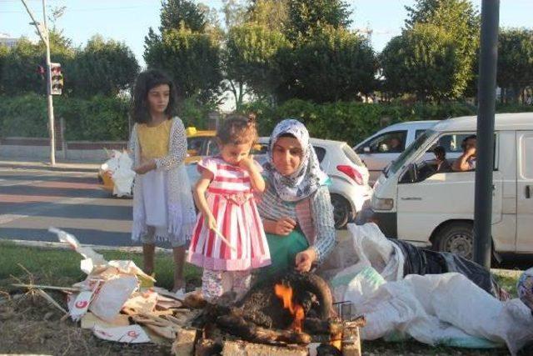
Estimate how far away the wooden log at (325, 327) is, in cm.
331.4
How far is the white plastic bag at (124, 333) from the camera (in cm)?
412.9
